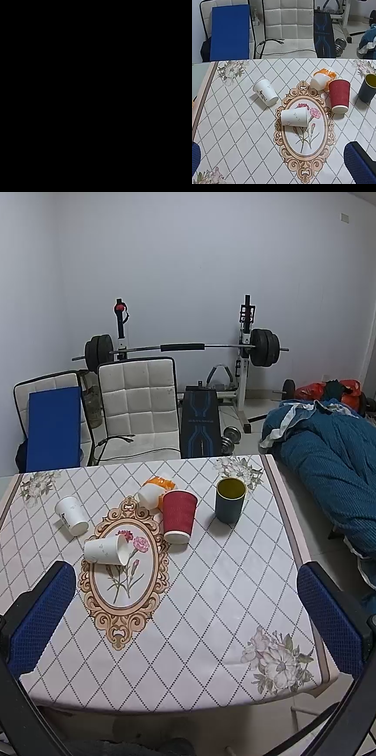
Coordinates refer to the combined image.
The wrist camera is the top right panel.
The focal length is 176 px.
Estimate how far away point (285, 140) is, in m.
0.596
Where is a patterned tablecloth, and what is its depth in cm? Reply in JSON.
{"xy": [241, 154], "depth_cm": 57.4}
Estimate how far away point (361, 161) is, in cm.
9.0
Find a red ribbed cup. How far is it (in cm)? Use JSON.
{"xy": [339, 96], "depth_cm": 61.9}
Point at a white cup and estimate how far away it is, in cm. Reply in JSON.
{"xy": [293, 117], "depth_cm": 58.7}
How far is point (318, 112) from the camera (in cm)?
65.9
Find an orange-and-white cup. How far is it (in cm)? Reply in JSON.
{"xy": [322, 78], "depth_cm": 68.3}
